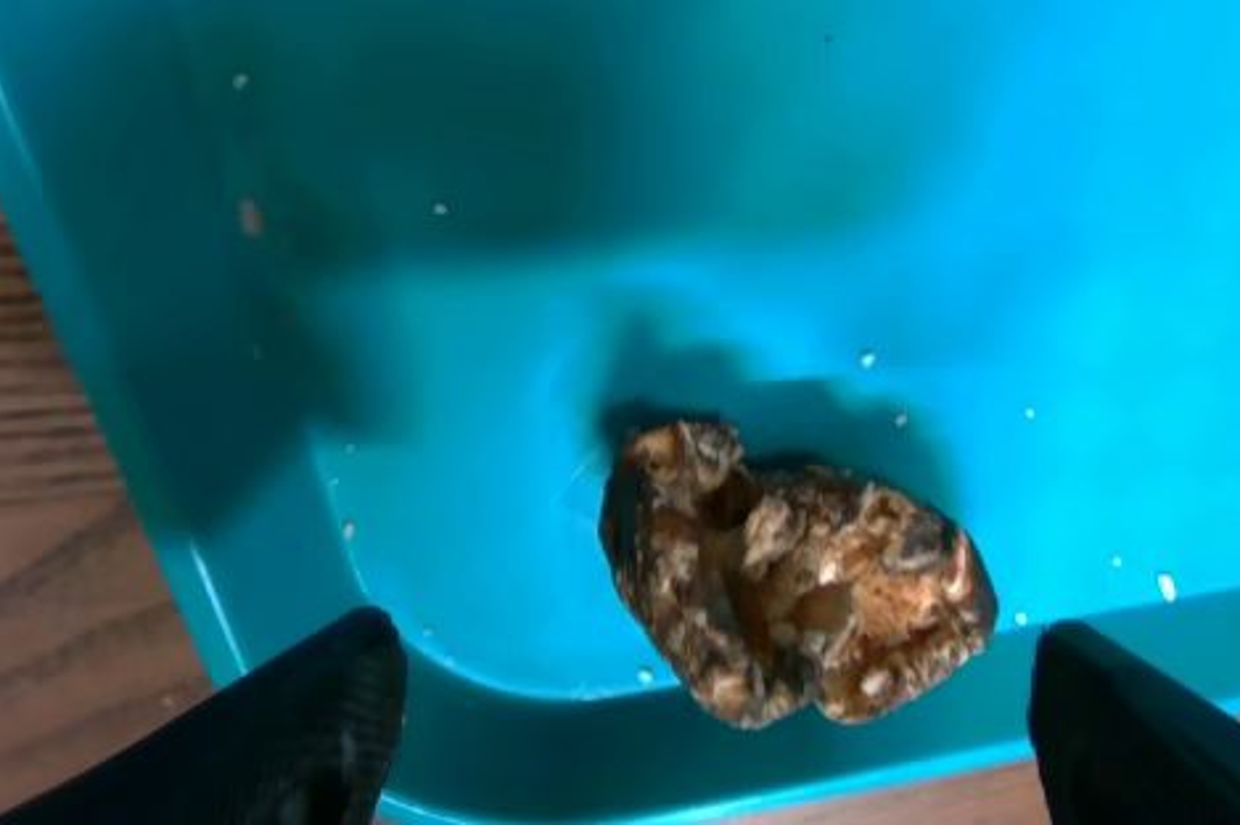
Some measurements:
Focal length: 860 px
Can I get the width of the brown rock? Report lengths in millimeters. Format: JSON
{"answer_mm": 34}
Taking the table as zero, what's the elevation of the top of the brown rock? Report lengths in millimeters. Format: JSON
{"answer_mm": 40}
